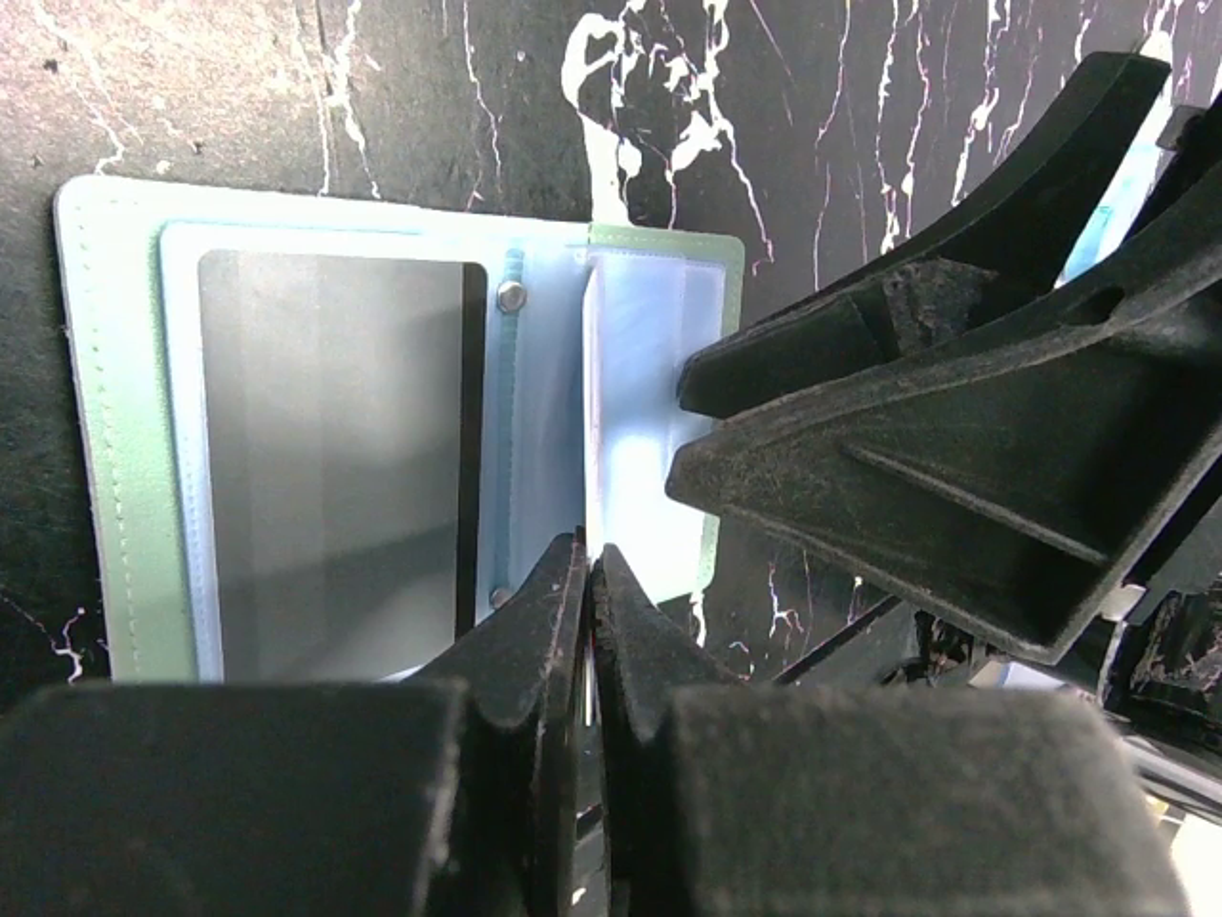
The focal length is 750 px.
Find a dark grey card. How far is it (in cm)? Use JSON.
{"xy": [340, 362], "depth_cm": 13.4}
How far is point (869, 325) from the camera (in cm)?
17.9
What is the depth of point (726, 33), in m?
0.188
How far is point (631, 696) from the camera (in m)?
0.073
